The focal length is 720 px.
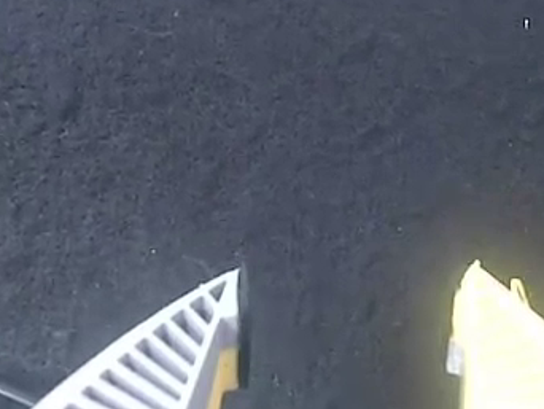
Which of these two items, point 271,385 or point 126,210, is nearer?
point 271,385

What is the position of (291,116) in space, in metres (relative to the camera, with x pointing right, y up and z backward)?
(0.007, 0.030, -0.246)

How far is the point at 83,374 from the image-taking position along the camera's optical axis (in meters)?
0.100

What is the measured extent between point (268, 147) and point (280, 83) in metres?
0.027

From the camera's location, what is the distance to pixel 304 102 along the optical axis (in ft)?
0.816

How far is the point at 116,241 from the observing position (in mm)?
223

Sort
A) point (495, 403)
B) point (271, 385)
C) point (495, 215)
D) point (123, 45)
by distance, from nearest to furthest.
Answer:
point (495, 403)
point (271, 385)
point (495, 215)
point (123, 45)

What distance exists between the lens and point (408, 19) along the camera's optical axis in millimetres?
267

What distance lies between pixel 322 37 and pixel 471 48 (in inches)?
2.18

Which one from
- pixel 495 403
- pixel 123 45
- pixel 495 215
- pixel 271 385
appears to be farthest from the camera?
pixel 123 45

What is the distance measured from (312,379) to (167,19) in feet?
0.467

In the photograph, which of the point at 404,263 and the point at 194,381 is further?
the point at 404,263

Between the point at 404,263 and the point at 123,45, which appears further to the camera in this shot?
the point at 123,45

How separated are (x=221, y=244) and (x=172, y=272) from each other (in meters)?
0.017

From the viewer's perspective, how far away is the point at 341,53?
0.260 m

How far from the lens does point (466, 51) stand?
0.260 m

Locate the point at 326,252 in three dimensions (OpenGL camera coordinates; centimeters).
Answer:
(1.7, -1.5, -22.1)

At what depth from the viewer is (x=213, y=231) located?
0.737 ft

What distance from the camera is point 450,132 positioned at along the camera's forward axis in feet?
0.794

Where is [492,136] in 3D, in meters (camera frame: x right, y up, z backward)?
(0.075, 0.023, -0.241)

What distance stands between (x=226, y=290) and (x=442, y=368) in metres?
0.105

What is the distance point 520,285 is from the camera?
0.214 meters

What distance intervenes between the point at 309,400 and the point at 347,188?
6.8 centimetres
